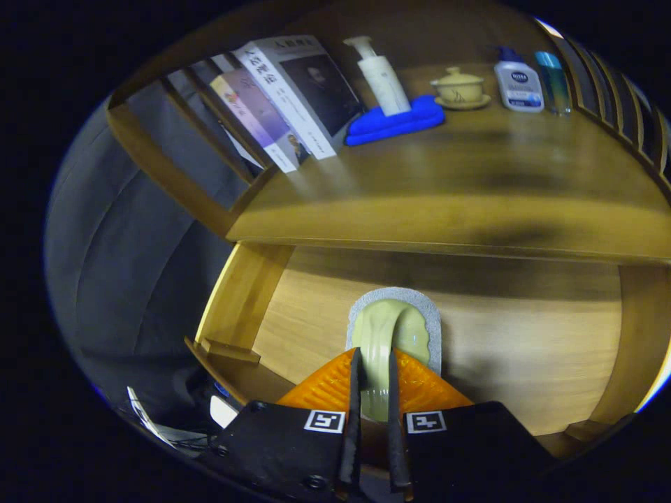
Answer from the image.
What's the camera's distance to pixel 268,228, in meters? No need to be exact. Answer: I'd estimate 0.27 meters.
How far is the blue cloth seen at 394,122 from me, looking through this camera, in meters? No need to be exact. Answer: The blue cloth seen at 394,122 sits about 0.25 meters away.
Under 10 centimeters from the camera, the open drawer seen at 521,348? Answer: no
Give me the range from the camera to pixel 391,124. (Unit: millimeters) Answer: It's about 250 millimeters away.
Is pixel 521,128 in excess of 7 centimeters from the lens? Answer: yes
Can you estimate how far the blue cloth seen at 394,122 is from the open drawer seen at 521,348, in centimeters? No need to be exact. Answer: About 34 centimeters apart.
